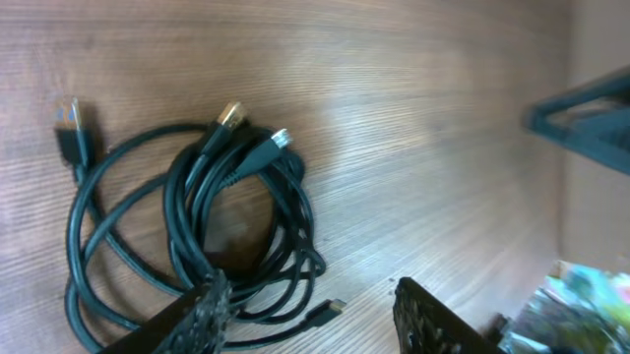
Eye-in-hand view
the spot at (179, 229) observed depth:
0.167 meters.
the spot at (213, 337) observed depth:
0.083 meters.
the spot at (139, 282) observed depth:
0.182 meters.
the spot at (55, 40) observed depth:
0.149 meters.
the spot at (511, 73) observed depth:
0.487 meters.
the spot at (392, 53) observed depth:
0.305 meters.
